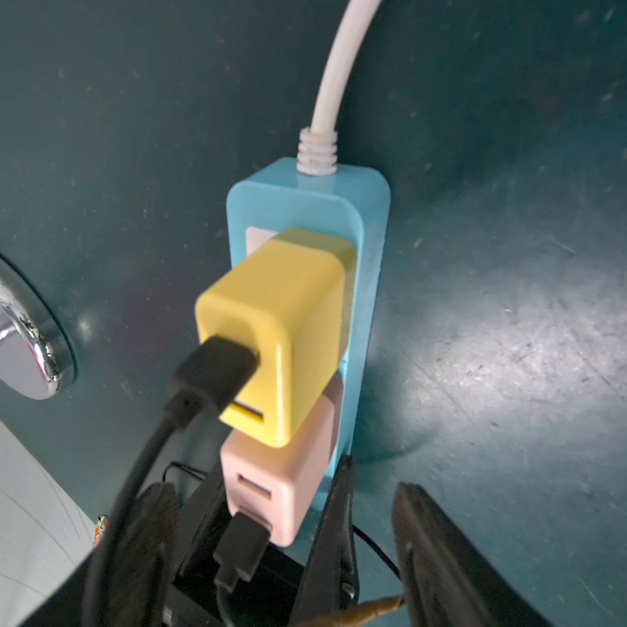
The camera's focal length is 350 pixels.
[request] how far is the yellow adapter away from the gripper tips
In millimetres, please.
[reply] 52 millimetres
